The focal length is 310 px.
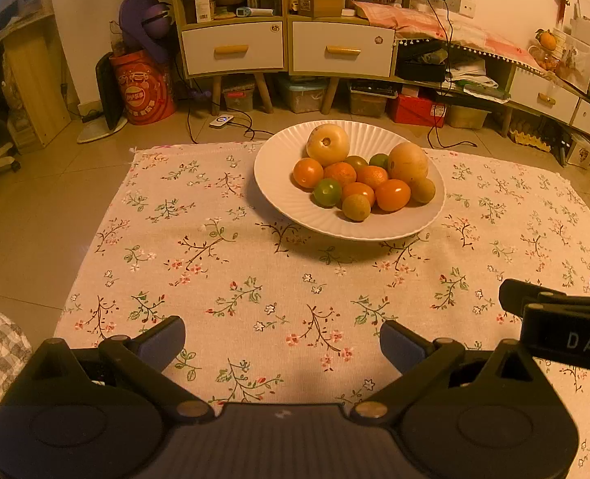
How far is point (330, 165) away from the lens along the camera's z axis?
331 millimetres

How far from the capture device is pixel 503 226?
0.317 meters

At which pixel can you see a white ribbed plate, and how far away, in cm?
[280,184], 31.6 cm

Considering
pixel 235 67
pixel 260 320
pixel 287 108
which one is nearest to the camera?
pixel 260 320

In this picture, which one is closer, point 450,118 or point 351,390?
point 351,390

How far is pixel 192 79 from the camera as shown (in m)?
1.047

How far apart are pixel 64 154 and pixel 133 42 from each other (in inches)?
24.38

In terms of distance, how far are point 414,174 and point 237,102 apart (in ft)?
3.398

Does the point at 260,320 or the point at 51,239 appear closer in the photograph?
the point at 260,320

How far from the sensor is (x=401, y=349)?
0.372 feet

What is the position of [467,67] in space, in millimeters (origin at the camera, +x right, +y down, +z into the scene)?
(700, -700, 935)

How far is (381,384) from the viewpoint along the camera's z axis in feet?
0.688

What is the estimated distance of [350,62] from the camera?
95.4cm

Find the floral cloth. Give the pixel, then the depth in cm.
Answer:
(251,290), 26.6 cm

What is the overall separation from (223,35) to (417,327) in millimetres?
1075

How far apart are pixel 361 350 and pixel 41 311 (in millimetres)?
831

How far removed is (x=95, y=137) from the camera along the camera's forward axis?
1.117m

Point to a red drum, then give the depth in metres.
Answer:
(143, 88), 1.036 metres

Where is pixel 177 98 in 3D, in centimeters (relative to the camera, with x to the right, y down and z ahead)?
(-52.6, -65.1, 120.9)

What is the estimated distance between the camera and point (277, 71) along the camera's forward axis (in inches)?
41.90
